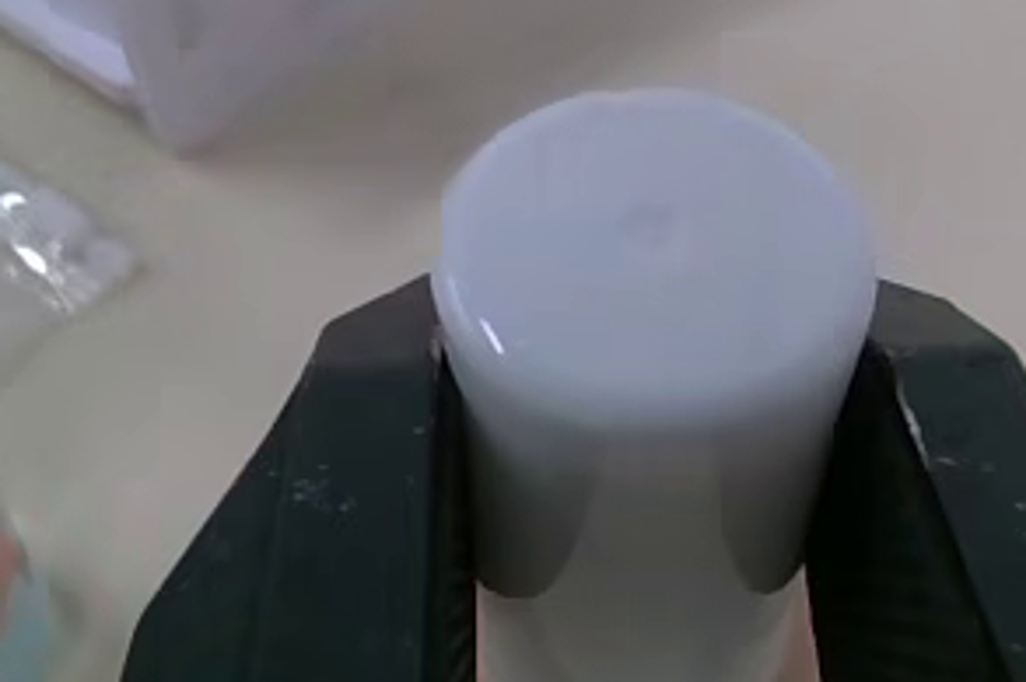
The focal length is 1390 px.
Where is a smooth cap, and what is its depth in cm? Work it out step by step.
Pixel: (653, 302)
Opposite edges: (474, 453), (850, 388)
Span in the image = √((850 - 474)² + (453 - 388)²) = 382 px
Actual span ≈ 2.2 cm
Depth = focal length × actual span / span in the image = 1390 × 2.2 / 382 = 8.0 cm
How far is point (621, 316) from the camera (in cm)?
7.6
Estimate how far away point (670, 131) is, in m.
0.086
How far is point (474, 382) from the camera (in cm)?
7.8
